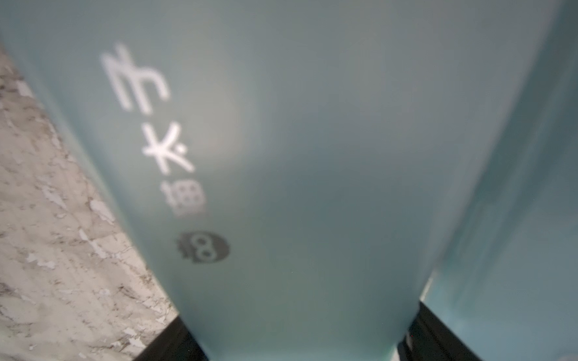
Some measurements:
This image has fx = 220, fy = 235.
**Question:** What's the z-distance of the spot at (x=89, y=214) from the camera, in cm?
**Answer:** 12

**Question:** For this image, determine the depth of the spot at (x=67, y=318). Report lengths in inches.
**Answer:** 6

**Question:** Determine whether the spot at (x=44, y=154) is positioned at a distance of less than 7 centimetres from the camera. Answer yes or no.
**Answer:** no

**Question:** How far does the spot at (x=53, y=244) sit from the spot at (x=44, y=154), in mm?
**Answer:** 55

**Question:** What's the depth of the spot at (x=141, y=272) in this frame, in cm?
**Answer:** 13

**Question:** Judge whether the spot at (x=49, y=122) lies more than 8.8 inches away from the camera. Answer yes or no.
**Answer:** no

